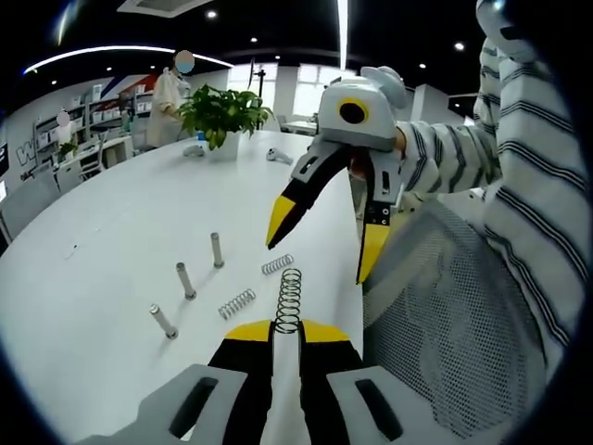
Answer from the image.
As seen in the photo, which lies farther from the camera: the spot at pixel (424, 347) or the potted plant at (220, 110)? Return JSON. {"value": "potted plant at (220, 110)"}
Distance from the spot at pixel (394, 243) to the potted plant at (220, 110)? Measure in inches. Return JSON. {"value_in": 27.4}
Is the spot at pixel (384, 108) nearer the camera than the spot at pixel (435, 309), or is it the reverse? Return JSON. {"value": "spot at pixel (384, 108)"}
For this image, is the camera closer to the spot at pixel (340, 285) or not, when compared with the spot at pixel (429, 229)? Return JSON. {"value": false}
dist the spot at pixel (435, 309) to the spot at pixel (424, 347)? Measure in inches. Return JSON. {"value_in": 1.9}
Taking depth into account, what's the distance between the spot at pixel (429, 229) and the spot at pixel (129, 244)? Measure in inches. Return JSON. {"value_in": 20.5}
From this vantage point, how far off is the spot at pixel (129, 244)? Measure in inches. Return JSON. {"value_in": 11.3}
